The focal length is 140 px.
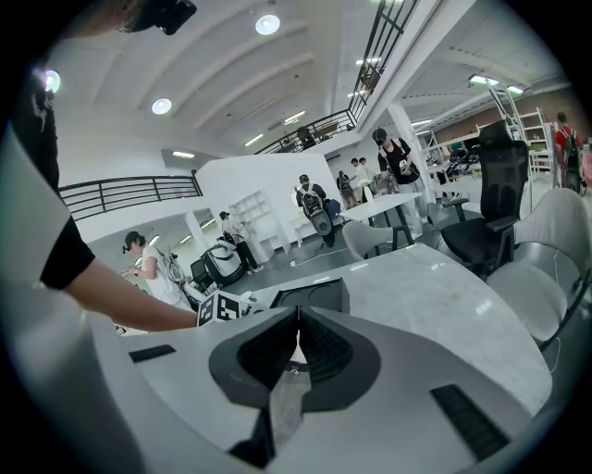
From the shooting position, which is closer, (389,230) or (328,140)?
(389,230)

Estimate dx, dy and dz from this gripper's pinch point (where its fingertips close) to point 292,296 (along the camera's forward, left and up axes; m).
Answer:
(0.364, 0.014, -0.159)

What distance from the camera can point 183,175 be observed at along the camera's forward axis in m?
4.227

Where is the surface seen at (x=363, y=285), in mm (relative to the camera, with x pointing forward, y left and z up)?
(462, -232, -176)

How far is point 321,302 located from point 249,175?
13.835 ft

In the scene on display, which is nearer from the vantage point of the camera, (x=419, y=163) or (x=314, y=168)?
(x=419, y=163)

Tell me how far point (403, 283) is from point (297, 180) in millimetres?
3766

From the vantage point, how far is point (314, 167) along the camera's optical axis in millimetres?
3571

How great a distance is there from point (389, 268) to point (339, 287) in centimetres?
23.2

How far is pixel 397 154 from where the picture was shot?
148.3cm

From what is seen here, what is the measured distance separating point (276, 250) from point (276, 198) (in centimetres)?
168.9

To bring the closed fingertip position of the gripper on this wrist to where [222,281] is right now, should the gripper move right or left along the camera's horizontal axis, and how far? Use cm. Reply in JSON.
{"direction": "left", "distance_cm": 204.2}

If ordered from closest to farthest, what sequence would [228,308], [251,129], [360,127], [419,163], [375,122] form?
[228,308] < [419,163] < [375,122] < [360,127] < [251,129]

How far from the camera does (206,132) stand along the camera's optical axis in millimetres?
4876

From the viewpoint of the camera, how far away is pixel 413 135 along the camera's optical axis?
2114mm

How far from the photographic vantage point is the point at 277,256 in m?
3.939

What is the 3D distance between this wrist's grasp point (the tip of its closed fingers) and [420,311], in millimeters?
375

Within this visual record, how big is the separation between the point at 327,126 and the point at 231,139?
5.037 meters

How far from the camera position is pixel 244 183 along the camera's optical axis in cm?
385.1

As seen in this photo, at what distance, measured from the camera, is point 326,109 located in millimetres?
5967

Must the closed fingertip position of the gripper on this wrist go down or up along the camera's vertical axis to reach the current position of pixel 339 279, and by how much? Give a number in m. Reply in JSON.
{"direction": "down", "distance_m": 0.083}

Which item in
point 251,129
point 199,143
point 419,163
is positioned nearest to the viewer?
point 419,163

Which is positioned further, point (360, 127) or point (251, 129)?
point (251, 129)

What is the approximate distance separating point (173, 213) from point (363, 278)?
442.7 centimetres

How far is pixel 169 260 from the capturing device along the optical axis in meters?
1.292

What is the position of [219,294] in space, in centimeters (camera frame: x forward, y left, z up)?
(23.7, 15.2, -11.2)

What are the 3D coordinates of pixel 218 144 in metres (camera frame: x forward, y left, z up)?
(5.627, 3.954, 4.548)
